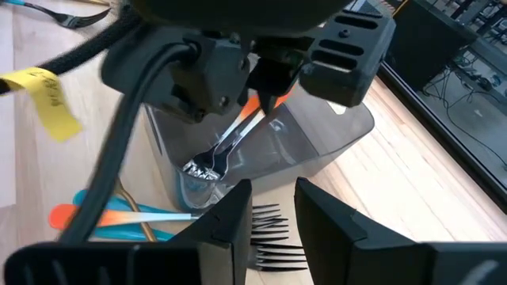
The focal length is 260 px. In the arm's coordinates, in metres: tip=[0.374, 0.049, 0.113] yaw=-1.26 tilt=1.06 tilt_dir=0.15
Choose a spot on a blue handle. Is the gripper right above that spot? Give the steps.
Blue handle: at (125, 232)
Going straight down, the gripper lands at: (218, 263)
Offset right in the picture ≈ -0.075 m
Offset up in the picture ≈ 0.015 m
Picture right, in the arm's axes = (cos(yaw), sin(yaw)) = (cos(-1.26), sin(-1.26)) = (0.306, -0.952)
Picture up, in the arm's axes = (-sin(yaw), cos(yaw)) = (0.952, 0.306)
Move = offset right * picture right + offset up * picture up = -0.075 * (0.306, -0.952) + 0.015 * (0.952, 0.306) = (-0.009, 0.076) m
New position = tip + move = (0.374, 0.049) + (-0.009, 0.076) = (0.365, 0.125) m
Length of the move = sqrt((-0.009)^2 + 0.076^2) = 0.077 m
Lined up (within 0.02 m)? 0.077 >= 0.02, so no
